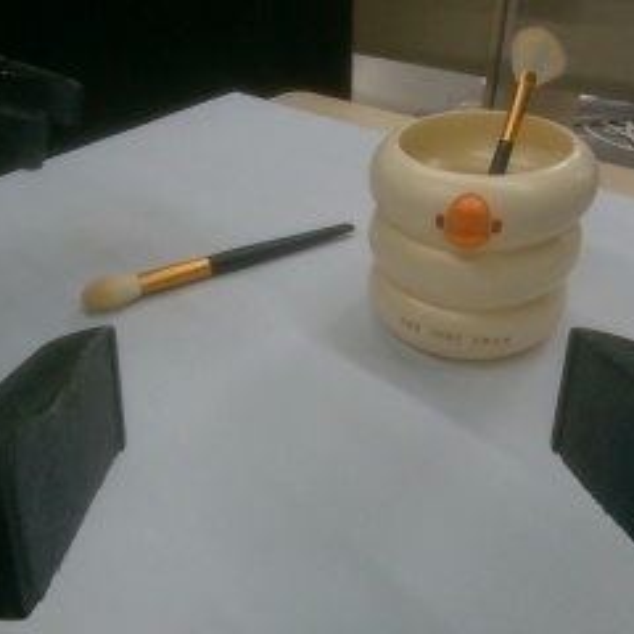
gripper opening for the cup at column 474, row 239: 9.4 cm.
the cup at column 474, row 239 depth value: 23.6 cm.
